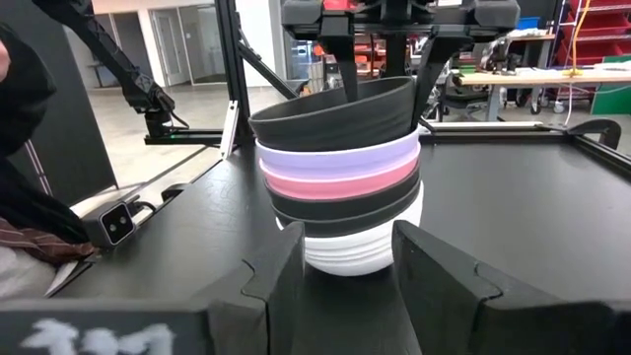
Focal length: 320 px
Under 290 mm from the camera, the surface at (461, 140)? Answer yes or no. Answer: no
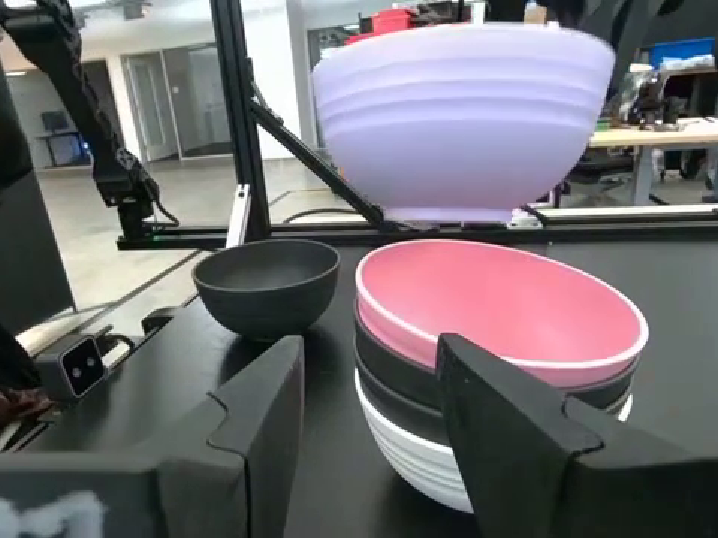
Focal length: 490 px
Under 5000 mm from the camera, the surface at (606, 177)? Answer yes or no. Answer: yes
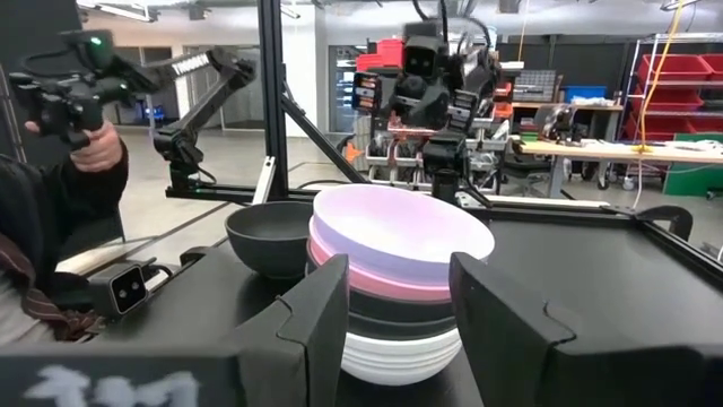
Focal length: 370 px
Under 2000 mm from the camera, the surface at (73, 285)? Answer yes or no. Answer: yes
